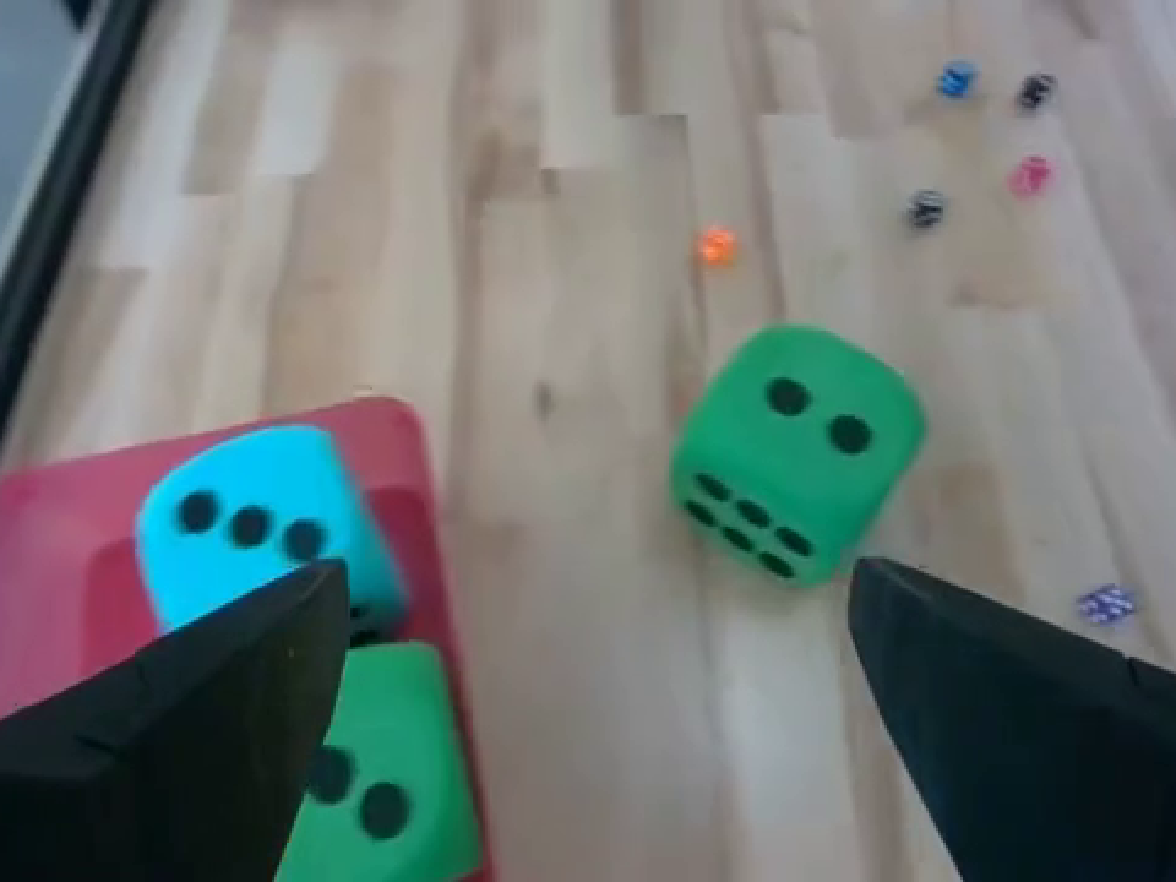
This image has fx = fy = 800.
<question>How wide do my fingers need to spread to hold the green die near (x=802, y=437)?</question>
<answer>about 77 millimeters</answer>
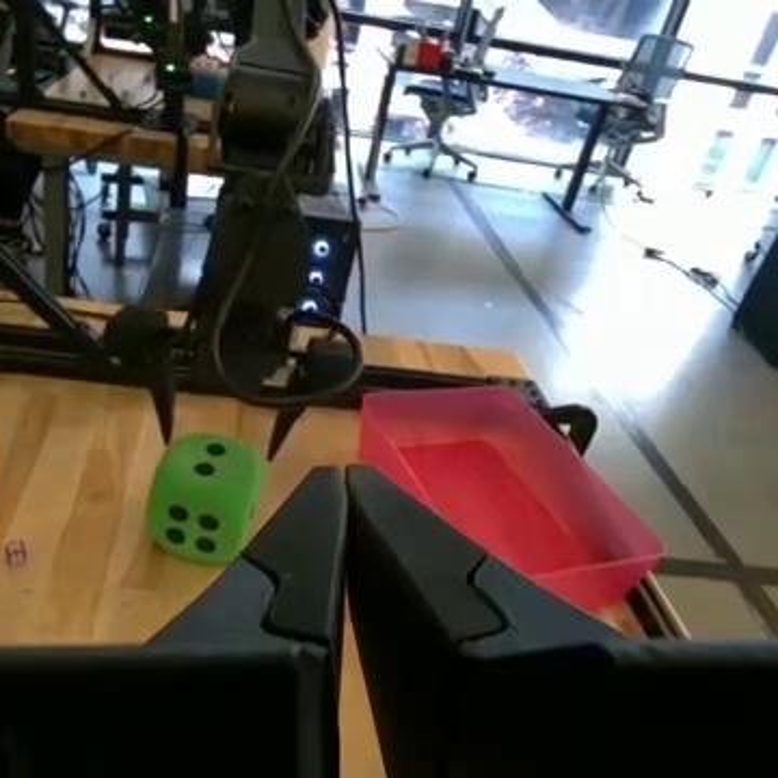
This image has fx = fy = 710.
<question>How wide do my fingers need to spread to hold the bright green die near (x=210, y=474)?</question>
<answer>about 80 millimeters</answer>
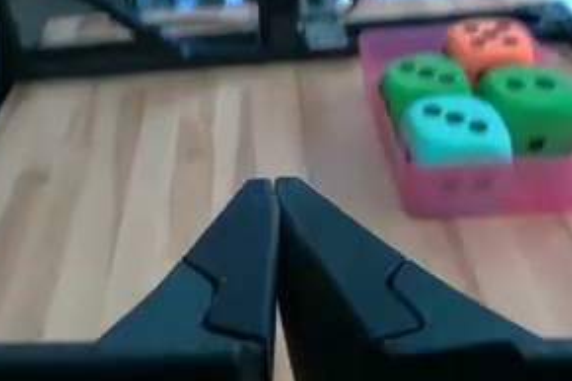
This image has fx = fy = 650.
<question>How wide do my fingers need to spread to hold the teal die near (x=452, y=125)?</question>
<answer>about 84 millimeters</answer>
